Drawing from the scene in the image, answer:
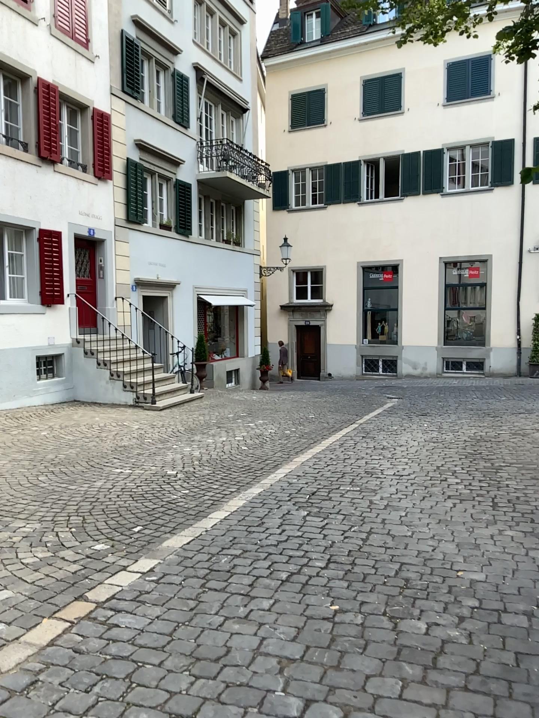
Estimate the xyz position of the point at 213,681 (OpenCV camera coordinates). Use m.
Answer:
(-0.22, 1.24, 2.29)

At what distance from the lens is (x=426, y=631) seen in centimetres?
268

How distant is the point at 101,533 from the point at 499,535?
2.63 m

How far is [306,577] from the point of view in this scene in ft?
10.7

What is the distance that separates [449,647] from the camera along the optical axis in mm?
2535

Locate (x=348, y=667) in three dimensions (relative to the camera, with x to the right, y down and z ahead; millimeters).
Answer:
(309, 1240, 2381)

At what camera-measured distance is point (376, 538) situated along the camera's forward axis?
12.8ft

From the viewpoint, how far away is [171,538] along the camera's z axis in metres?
3.94

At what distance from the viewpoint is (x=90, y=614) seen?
287 cm

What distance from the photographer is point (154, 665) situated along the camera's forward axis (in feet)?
7.91

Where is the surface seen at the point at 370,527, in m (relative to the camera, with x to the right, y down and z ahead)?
(0.69, 1.17, 4.11)

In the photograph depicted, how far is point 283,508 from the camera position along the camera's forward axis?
4586 mm

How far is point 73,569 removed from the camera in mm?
3391

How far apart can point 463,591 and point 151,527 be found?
2.10 metres
